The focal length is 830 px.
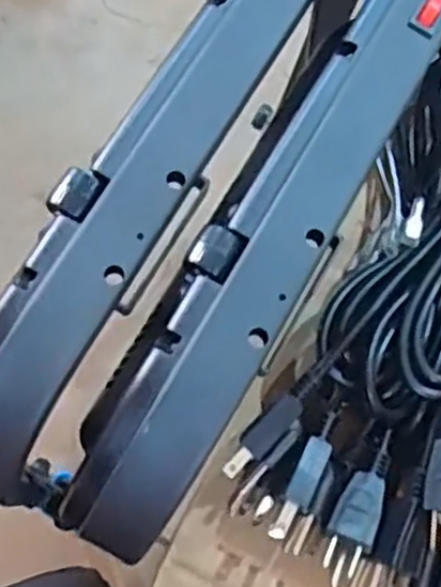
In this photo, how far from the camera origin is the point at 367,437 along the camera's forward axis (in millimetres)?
446

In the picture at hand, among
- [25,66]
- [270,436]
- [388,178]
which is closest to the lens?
[270,436]

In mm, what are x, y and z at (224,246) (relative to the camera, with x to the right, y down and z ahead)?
(2, -20, 357)

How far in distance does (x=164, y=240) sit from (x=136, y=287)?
0.025 m

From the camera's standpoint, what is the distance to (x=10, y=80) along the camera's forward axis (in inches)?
62.55

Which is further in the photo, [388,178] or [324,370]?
[388,178]

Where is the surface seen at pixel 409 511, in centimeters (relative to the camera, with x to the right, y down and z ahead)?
(9.3, 10.7, 41.2)

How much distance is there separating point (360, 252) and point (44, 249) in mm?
210

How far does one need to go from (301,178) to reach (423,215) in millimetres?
127

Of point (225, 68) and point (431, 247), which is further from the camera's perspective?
point (431, 247)

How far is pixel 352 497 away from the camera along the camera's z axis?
1.397 ft

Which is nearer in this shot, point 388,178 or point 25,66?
point 388,178

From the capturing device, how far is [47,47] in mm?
1621

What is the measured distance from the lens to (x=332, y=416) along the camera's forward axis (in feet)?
1.435

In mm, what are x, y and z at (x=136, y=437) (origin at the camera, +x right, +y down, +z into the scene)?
(-33, 57, 335)

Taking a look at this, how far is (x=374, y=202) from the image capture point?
0.502 metres

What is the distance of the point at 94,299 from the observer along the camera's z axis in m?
0.353

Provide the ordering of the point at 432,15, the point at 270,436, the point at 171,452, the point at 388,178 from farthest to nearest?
the point at 388,178, the point at 270,436, the point at 432,15, the point at 171,452

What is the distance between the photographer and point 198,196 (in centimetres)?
37.8

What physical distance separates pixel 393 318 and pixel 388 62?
13.6 cm

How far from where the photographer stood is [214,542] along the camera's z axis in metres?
0.450

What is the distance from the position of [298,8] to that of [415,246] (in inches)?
5.72
